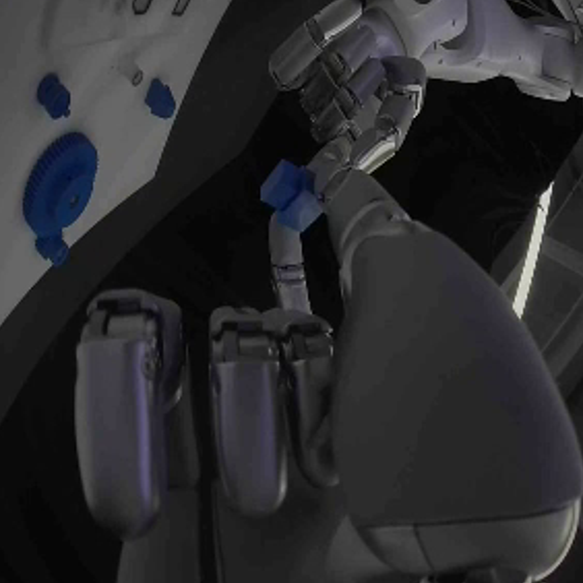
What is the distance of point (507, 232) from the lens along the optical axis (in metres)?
1.064

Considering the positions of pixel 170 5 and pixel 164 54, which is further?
pixel 164 54

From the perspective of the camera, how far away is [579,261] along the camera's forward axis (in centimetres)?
159.1

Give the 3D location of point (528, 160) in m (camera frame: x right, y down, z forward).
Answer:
(1.091, -0.505, 0.930)

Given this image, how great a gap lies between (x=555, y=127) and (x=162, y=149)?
5.327ft

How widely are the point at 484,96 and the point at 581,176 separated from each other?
8.395 ft

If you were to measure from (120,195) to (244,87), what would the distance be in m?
0.254

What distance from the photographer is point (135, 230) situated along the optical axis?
1.236ft

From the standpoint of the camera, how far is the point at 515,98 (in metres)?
0.840

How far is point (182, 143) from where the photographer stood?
1.127 ft

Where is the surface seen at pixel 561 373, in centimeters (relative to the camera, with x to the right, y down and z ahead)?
(208.1, 55.8, 146.9)

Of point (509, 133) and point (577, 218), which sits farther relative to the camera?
point (577, 218)

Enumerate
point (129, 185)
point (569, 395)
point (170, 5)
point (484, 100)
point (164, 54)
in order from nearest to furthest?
point (170, 5) → point (164, 54) → point (129, 185) → point (484, 100) → point (569, 395)

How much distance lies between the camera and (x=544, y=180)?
3.145ft

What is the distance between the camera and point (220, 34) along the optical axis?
229mm

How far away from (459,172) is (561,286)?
1.866 meters

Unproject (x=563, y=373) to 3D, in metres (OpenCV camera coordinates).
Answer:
(2.113, 0.562, 1.469)

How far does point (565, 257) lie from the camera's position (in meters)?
1.729

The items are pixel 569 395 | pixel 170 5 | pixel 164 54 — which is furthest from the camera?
pixel 569 395

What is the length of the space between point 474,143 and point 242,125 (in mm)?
958

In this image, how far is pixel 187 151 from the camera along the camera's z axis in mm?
381

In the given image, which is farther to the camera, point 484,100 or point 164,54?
point 484,100

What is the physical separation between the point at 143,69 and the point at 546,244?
3.133 m
